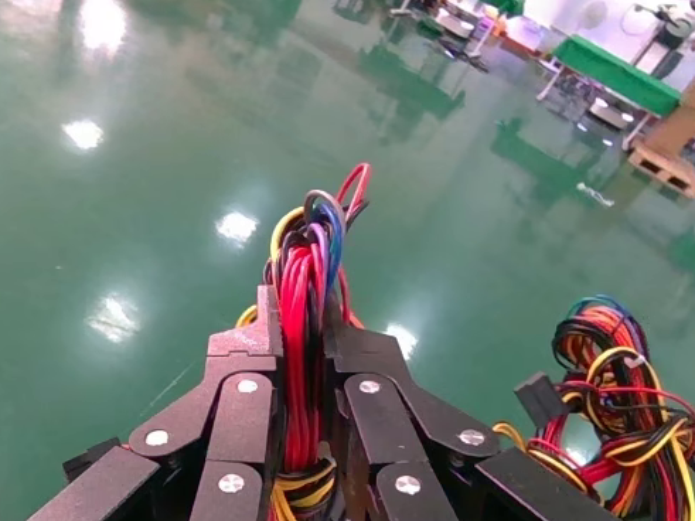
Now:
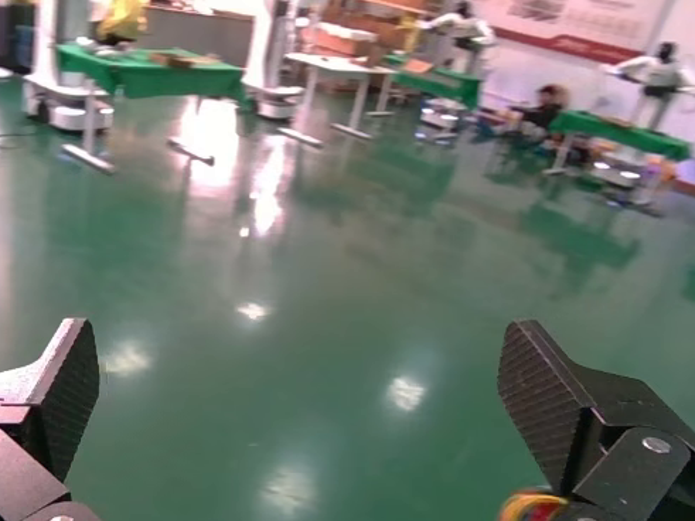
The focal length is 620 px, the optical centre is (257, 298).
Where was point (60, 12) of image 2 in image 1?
out of view
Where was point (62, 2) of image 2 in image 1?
out of view
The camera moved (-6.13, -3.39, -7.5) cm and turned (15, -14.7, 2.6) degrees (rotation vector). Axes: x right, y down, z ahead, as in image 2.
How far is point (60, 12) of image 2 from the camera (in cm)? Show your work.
In image 1: out of view, so can't triangulate
Estimated depth ≈ 433.0 cm
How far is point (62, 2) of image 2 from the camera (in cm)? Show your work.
In image 1: out of view, so can't triangulate
Estimated depth ≈ 431.1 cm
